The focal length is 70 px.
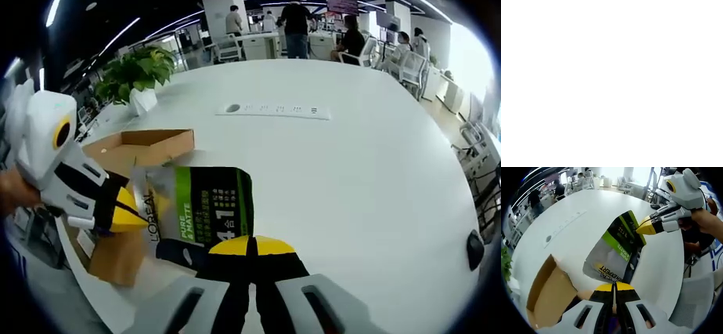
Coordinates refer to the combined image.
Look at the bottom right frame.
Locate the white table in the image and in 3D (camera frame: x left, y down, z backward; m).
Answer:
(577, 219), at (0.184, -0.150, -0.307)

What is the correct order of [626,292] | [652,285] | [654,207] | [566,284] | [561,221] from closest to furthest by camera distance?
1. [626,292]
2. [566,284]
3. [652,285]
4. [561,221]
5. [654,207]

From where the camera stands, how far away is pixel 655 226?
4.70 inches

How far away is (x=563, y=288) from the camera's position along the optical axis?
0.488ft

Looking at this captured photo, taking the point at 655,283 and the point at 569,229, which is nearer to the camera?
the point at 655,283

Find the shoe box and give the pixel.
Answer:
[549,292]

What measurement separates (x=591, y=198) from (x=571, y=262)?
1.654ft

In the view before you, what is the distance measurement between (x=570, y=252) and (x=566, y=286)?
114 millimetres

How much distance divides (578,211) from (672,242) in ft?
1.728

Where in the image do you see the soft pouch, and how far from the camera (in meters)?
[615, 254], 0.134 meters

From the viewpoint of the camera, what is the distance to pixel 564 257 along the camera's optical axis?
206 mm

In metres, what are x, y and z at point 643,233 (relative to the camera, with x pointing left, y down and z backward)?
(-0.064, -0.036, -0.152)

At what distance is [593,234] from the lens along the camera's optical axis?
0.857 ft

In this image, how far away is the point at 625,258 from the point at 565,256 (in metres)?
0.197

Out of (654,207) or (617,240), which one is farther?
(654,207)

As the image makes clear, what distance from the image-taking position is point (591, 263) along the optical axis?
103 mm

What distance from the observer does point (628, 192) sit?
1.828 meters

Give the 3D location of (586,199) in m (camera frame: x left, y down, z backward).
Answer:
(0.218, -0.394, -0.447)

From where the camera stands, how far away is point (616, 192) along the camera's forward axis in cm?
55.1

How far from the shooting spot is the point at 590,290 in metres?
0.164
